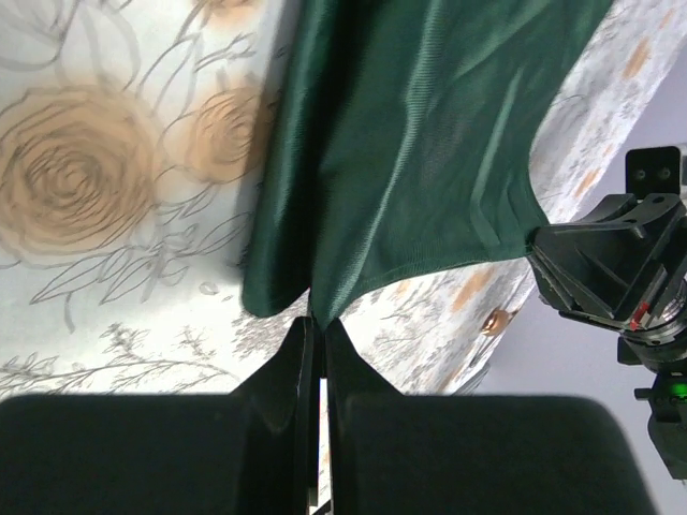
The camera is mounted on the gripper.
What's the straight distance from point (x=194, y=93) over to point (x=539, y=159) in mm? No need to be exact. Say it as you would aloud.
Answer:
three hundred twenty-seven millimetres
What's the straight distance from point (x=400, y=356) over to point (x=312, y=184) in mm? No need to be exact. Say it as you would aloud.
Answer:
two hundred forty-seven millimetres
What's the straight distance from point (x=515, y=174) over to point (x=521, y=229) in mm? No need to be exact. Say it as you would aloud.
Answer:
thirty-seven millimetres
Tell me how far into the scene point (x=515, y=174) sits, measured from the camera. Give it in mm. No need to be exact. Say it as you would aloud.
Answer:
three hundred two millimetres
Which is the closer of the two, point (x=194, y=93) or point (x=400, y=356)?
Answer:
point (x=194, y=93)
Point (x=312, y=184) farther than point (x=122, y=211) by in mm? No need to be exact. Say it as you would aloud.
Answer:
forty-three millimetres
